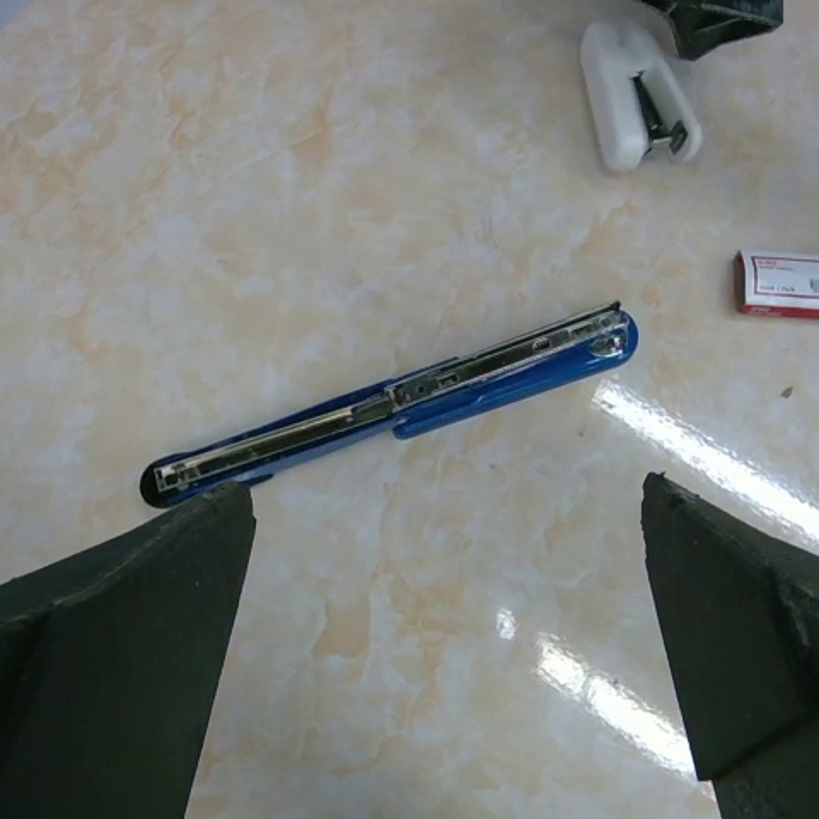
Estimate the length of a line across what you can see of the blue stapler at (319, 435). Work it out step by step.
Real size ≈ 28.5 cm
Edge pixels: (144, 496), (635, 328)
Apparent size = √((635 − 144)² + (496 − 328)²) = 519 px
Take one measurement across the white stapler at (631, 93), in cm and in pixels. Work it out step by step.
Real size ≈ 5.3 cm
Edge pixels: (591, 102), (678, 83)
Apparent size = √((678 − 591)² + (102 − 83)²) = 89 px
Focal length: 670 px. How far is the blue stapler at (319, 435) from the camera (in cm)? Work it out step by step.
Distance = focal length × real size / apparent size = 670 × 28.5 / 519 = 36.8 cm
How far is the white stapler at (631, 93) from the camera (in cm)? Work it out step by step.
Distance = focal length × real size / apparent size = 670 × 5.3 / 89 = 39.9 cm
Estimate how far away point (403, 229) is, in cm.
42.0
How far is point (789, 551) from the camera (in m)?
0.098
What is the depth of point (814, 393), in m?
0.380
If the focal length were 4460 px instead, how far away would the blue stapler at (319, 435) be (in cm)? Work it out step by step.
Distance = focal length × real size / apparent size = 4460 × 28.5 / 519 = 244.9 cm
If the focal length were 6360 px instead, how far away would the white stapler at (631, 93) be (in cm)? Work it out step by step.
Distance = focal length × real size / apparent size = 6360 × 5.3 / 89 = 378.7 cm
